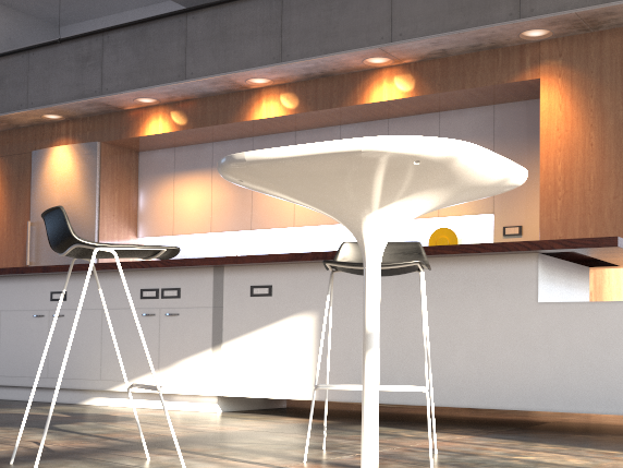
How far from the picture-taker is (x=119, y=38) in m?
8.97

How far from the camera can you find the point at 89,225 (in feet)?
31.3

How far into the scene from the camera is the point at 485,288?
5079 millimetres

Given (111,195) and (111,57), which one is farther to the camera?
(111,195)

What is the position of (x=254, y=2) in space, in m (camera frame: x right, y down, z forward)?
(-0.48, -1.91, 8.17)

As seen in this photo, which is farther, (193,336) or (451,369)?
(193,336)

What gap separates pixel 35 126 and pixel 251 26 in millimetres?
3184

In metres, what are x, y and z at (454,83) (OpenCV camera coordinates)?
(1.11, -1.16, 7.66)

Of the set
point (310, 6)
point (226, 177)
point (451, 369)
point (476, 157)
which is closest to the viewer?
point (476, 157)

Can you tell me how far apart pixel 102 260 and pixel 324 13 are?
343 cm

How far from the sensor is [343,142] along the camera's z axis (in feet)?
8.36

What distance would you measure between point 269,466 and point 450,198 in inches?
43.4

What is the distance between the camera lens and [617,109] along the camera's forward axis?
695 cm

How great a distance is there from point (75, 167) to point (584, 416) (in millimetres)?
5717

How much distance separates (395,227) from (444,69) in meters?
5.04

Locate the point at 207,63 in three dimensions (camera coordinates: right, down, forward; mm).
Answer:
(-893, -1445, 8376)

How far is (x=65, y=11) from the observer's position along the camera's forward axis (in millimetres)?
10452

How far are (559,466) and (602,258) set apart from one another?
2.03 meters

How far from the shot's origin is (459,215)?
319 inches

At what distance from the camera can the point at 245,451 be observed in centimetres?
370

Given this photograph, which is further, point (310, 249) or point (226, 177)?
point (310, 249)

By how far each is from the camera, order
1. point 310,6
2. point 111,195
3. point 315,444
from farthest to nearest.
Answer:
point 111,195 → point 310,6 → point 315,444

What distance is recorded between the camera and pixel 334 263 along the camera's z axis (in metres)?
3.43
